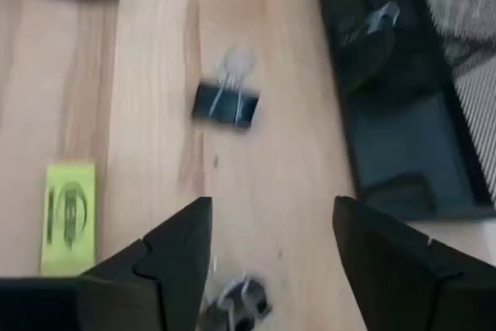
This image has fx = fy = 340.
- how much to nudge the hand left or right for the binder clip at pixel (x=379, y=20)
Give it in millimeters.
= right 70
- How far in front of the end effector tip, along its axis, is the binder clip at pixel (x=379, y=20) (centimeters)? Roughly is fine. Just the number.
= 11
